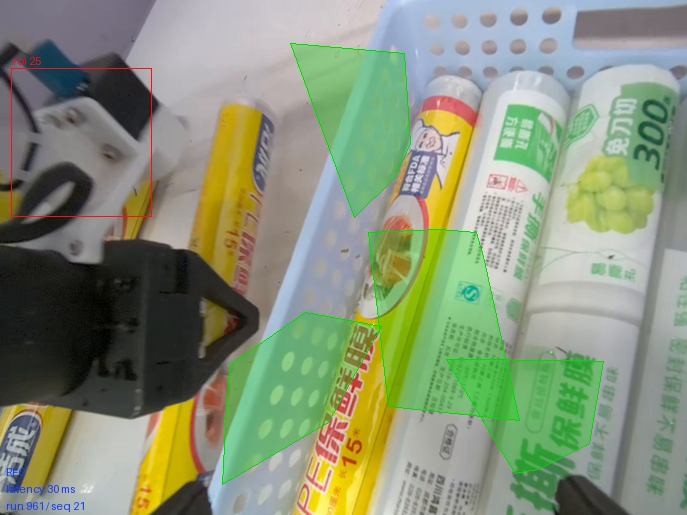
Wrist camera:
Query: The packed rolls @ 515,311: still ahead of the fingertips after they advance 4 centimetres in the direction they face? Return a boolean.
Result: true
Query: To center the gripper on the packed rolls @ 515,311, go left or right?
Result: I'm going with right.
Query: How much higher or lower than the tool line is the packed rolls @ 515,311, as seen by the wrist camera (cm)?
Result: Roughly 0.5 centimetres up.
